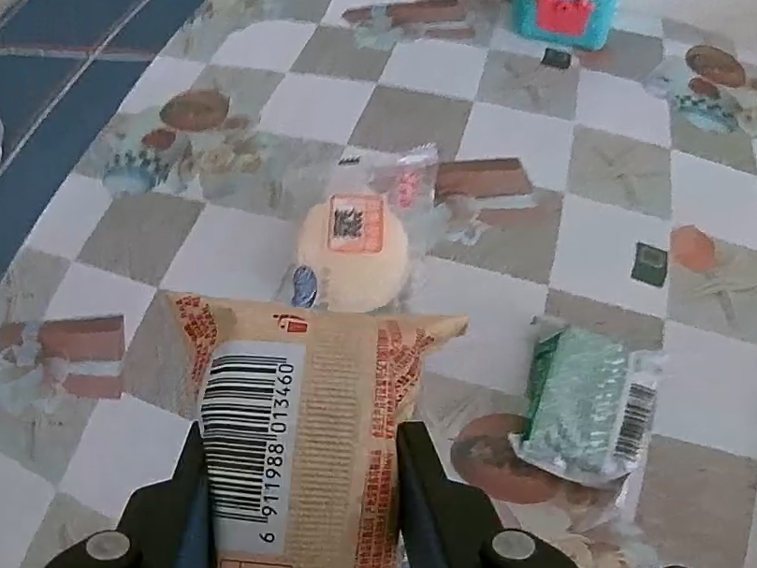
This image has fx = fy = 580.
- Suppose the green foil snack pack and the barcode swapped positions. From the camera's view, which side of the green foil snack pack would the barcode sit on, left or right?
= right
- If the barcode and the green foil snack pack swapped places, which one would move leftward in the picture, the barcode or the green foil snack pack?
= the green foil snack pack
